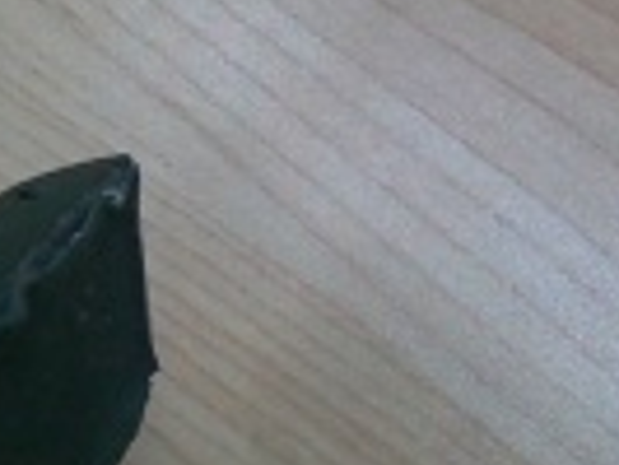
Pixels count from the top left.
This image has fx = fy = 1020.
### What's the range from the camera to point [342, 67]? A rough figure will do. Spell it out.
One hundred thirty-three millimetres.

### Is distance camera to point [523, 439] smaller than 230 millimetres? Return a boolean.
True

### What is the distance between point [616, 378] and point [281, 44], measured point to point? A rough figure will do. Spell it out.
Sixty-one millimetres.

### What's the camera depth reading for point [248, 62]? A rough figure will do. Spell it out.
One hundred thirty-five millimetres.

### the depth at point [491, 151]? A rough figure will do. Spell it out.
One hundred twenty-five millimetres.

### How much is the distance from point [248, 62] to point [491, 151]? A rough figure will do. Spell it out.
Thirty-four millimetres.

